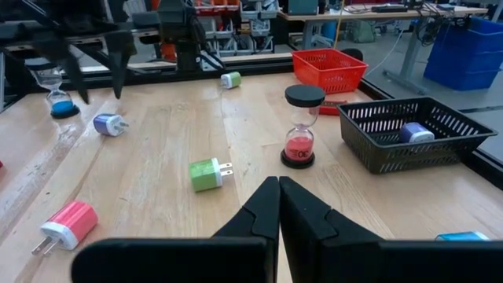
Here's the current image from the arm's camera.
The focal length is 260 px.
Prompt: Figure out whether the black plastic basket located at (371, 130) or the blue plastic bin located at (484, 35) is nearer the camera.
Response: The black plastic basket.

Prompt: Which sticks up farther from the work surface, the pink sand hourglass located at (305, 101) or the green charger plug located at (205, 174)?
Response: The pink sand hourglass.

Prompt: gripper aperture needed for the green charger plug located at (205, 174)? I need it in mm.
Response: Approximately 34 mm.

